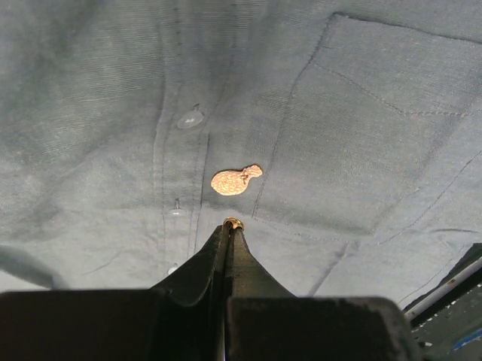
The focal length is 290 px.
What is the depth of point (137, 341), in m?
0.03
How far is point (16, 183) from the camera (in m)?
0.10
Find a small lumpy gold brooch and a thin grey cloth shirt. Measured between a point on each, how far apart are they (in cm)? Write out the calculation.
Small lumpy gold brooch: pixel (235, 180), depth ≈ 18.3 cm
Thin grey cloth shirt: pixel (362, 150), depth ≈ 16.1 cm
Gap across the image ≈ 7.3 cm
Depth gap = 18.3 - 16.1 = 2.2 cm
Distance = sqrt(gap across the image^2 + depth gap^2) = sqrt(7.3^2 + 2.2^2) = 7.6 cm
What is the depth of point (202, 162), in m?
0.17
